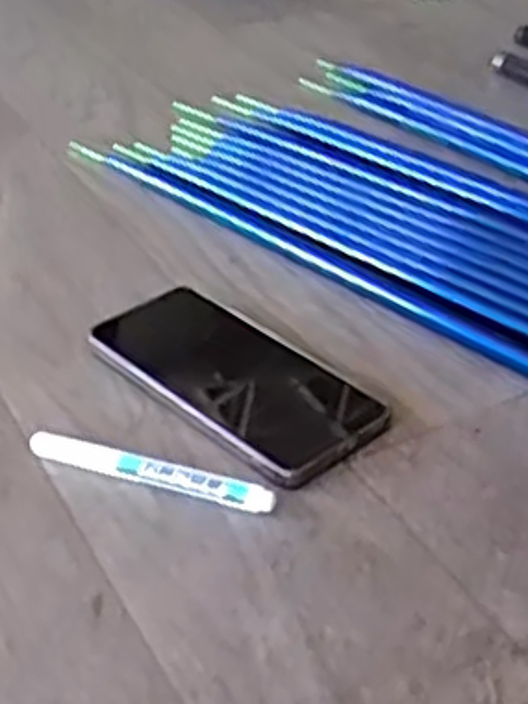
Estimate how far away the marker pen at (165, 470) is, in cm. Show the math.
Edge pixels: (29, 442), (275, 504)
Physical size across the line of sight: about 11.7 cm
Size in pixels = sqrt((275 - 29)^2 + (504 - 442)^2) = 254 px
Focal length: about 1100 px
Distance from the camera = focal length * physical size / size in pixels = 1100 * 11.7 / 254 = 50.7 cm
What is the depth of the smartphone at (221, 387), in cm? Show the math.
Edge pixels: (128, 308), (349, 456)
Physical size across the line of sight: about 13.8 cm
Size in pixels = sqrt((349 - 128)^2 + (456 - 308)^2) = 266 px
Distance from the camera = focal length * physical size / size in pixels = 1100 * 13.8 / 266 = 57.1 cm
